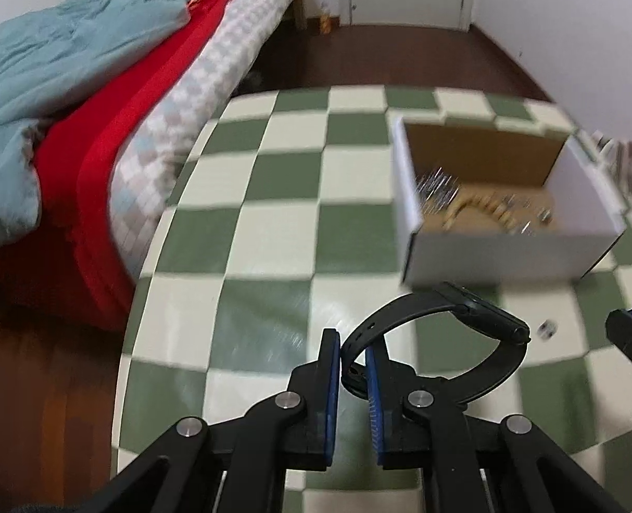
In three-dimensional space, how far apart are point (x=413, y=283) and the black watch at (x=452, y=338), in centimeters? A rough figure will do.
About 5 cm
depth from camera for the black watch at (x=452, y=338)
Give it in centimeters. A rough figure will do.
About 21 cm
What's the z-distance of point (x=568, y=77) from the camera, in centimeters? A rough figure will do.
About 86 cm
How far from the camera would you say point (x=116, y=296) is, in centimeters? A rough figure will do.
About 41 cm
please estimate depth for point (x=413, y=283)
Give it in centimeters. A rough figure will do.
About 24 cm
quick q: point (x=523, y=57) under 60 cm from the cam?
No
